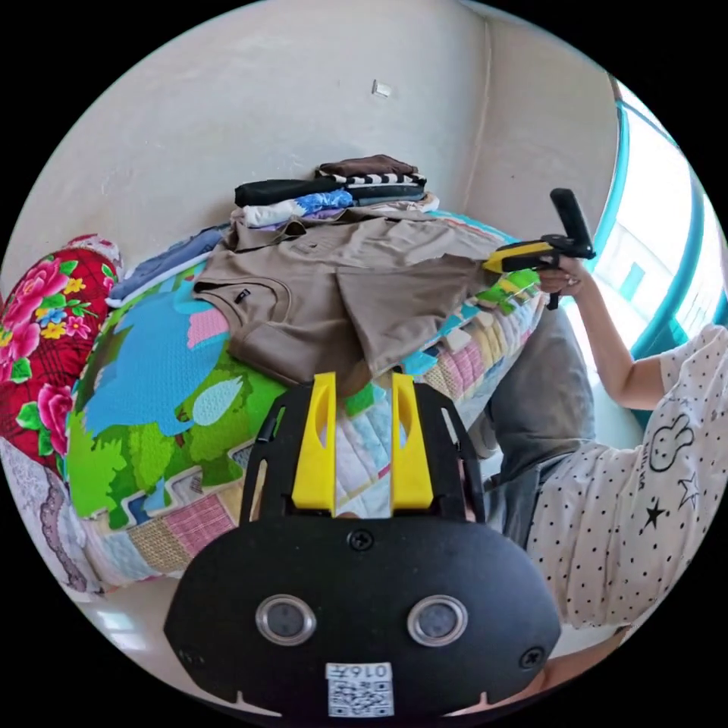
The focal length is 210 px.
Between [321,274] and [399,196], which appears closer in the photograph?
[321,274]

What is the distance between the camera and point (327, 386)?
0.350ft

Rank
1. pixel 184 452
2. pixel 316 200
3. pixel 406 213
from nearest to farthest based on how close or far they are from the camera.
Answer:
pixel 184 452 → pixel 316 200 → pixel 406 213

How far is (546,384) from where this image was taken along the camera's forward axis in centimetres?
37.8

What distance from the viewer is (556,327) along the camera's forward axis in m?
0.38

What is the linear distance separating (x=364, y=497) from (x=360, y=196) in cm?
83.3

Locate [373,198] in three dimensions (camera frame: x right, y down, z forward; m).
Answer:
(0.024, -0.615, 0.616)

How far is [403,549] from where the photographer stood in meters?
0.04

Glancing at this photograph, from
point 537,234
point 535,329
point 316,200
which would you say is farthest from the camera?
point 537,234

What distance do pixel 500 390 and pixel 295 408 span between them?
0.52 metres

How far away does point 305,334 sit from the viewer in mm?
221

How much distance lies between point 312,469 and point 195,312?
342mm

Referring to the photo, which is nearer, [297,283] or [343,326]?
[343,326]

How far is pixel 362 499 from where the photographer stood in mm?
238

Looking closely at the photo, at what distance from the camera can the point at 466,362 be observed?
0.27 meters

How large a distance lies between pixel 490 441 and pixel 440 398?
73.7 cm

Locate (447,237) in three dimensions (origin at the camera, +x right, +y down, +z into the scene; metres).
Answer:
(0.219, -0.361, 0.489)

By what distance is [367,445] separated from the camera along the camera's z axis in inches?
8.15

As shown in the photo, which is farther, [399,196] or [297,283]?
[399,196]

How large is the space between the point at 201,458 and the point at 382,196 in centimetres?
87.5

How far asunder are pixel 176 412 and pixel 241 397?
0.08 meters

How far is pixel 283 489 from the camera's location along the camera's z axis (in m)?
0.06

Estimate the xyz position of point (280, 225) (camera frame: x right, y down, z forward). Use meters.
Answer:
(-0.253, -0.427, 0.513)
